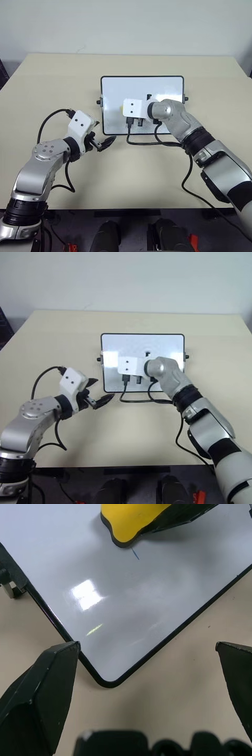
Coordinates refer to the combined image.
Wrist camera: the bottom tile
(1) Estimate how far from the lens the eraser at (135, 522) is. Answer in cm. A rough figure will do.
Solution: The camera is 16 centimetres from the eraser at (135, 522).
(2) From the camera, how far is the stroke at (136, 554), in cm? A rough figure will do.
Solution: The camera is 18 centimetres from the stroke at (136, 554).
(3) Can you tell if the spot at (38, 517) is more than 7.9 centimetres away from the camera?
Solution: Yes.
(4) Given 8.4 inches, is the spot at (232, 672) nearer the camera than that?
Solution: Yes.
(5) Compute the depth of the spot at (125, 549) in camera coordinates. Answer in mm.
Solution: Roughly 175 millimetres from the viewpoint.
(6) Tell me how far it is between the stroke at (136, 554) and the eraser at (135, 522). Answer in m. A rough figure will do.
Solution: Roughly 0.03 metres.
